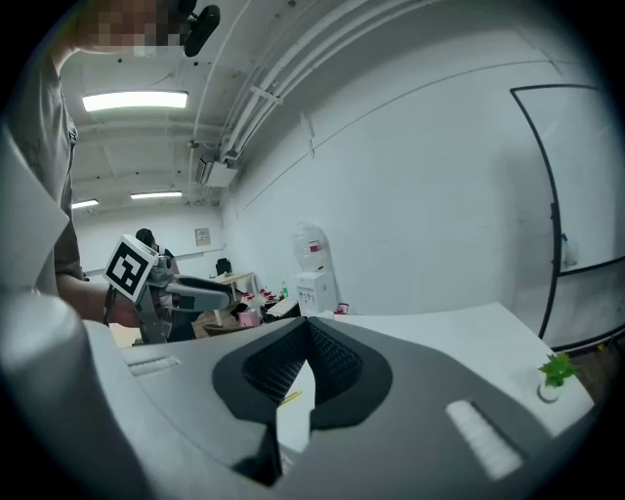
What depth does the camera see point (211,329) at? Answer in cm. About 85.8 centimetres.
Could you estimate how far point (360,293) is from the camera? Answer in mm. About 1235 millimetres.
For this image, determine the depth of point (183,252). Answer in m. About 3.651 metres.
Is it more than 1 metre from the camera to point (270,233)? Yes.
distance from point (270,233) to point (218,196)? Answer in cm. About 319.5 centimetres.
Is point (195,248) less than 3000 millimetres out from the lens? No.
